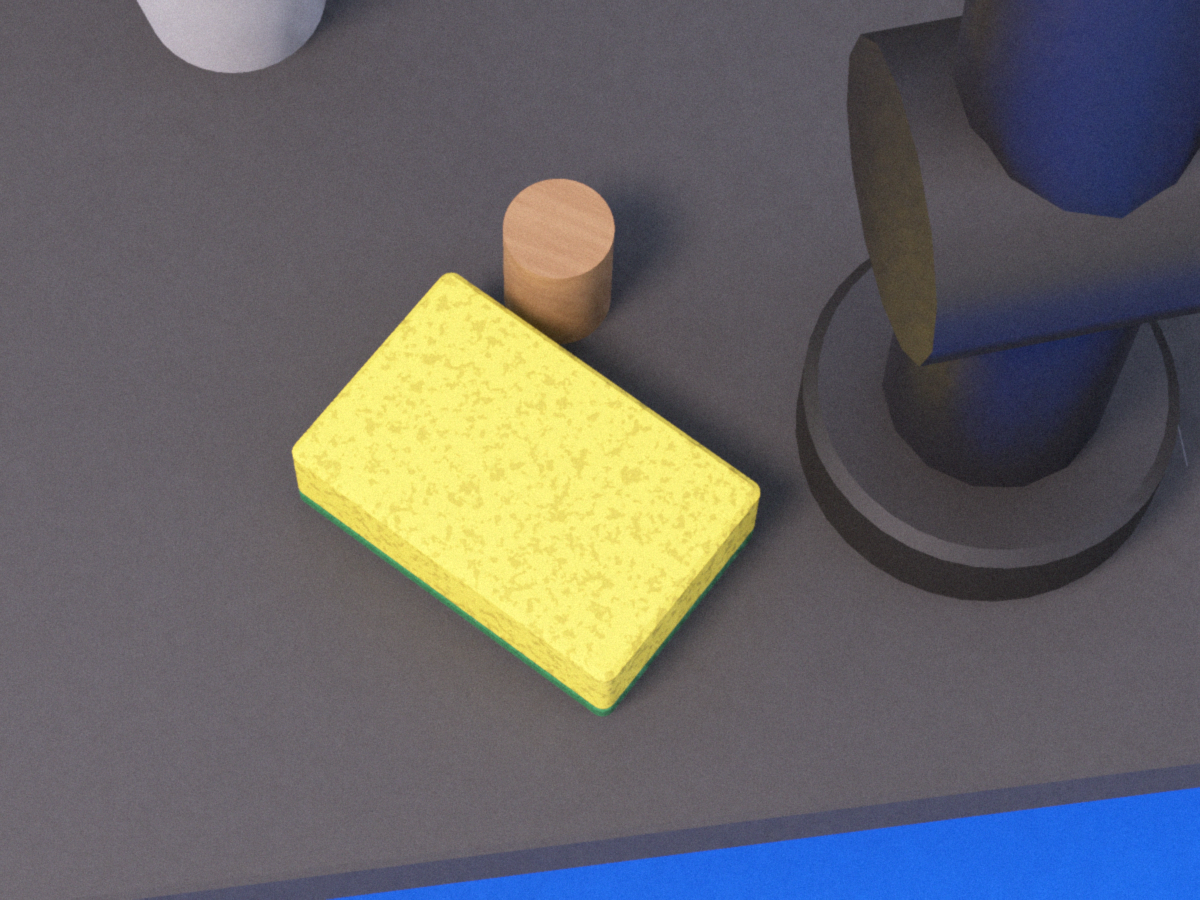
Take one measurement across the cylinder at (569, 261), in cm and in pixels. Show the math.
Actual size ~ 3.1 cm
Edges: (504, 261), (612, 261)
Apparent size = 612 - 504 = 108 px
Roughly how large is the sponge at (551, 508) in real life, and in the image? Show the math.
Actual size ~ 11.7 cm
Edges: (361, 369), (692, 611)
Apparent size = sqrt((692 - 361)**2 + (611 - 369)**2) = 410 px
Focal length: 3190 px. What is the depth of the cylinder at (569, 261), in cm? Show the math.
Depth = focal length * actual size / apparent size = 3190 * 3.1 / 108 = 91.6 cm
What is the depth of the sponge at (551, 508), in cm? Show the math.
Depth = focal length * actual size / apparent size = 3190 * 11.7 / 410 = 91.0 cm
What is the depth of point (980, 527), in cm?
89.7
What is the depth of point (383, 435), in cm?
90.5
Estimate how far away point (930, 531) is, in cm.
89.6
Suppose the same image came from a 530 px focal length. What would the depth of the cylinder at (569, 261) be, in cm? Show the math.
Depth = focal length * actual size / apparent size = 530 * 3.1 / 108 = 15.2 cm
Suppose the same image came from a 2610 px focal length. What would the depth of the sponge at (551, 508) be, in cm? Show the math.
Depth = focal length * actual size / apparent size = 2610 * 11.7 / 410 = 74.5 cm
